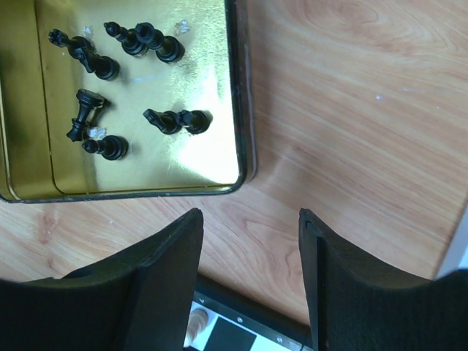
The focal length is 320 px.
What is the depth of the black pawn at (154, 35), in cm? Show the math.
True size ≈ 3.7 cm
Edge pixels: (140, 23), (179, 59)
Apparent size = sqrt((179 - 140)^2 + (59 - 23)^2) = 53 px
Depth = focal length * true size / apparent size = 320 * 3.7 / 53 = 22.3 cm
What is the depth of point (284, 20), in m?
0.226
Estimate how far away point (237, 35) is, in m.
0.194
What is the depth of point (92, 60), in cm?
22.8
